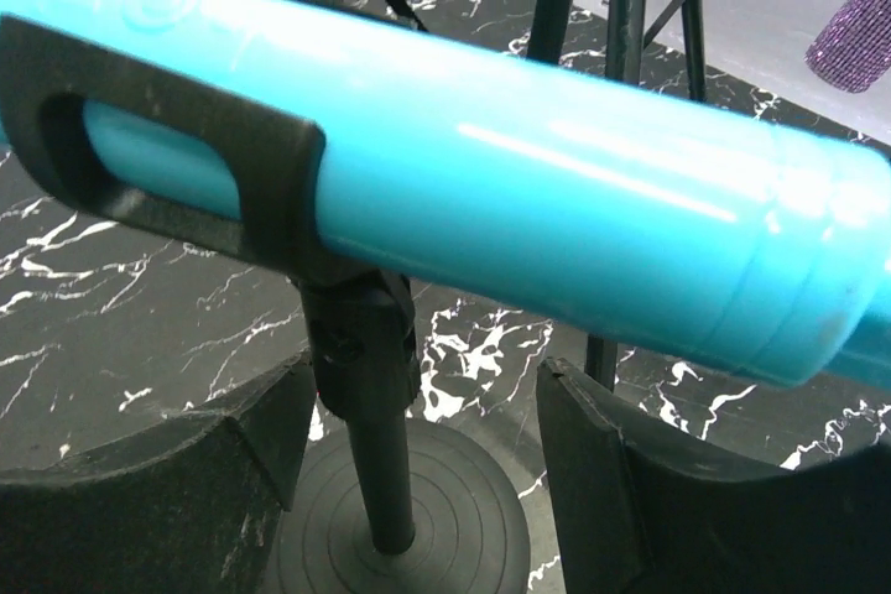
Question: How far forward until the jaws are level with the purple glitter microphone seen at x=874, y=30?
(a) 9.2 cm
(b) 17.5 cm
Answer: b

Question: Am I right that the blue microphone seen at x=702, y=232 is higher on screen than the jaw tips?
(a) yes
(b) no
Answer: a

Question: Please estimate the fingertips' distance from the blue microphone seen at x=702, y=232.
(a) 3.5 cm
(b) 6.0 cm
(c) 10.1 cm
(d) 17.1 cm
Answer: c

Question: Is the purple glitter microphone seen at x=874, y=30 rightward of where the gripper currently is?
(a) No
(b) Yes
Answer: b

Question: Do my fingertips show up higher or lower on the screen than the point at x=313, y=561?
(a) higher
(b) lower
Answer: a

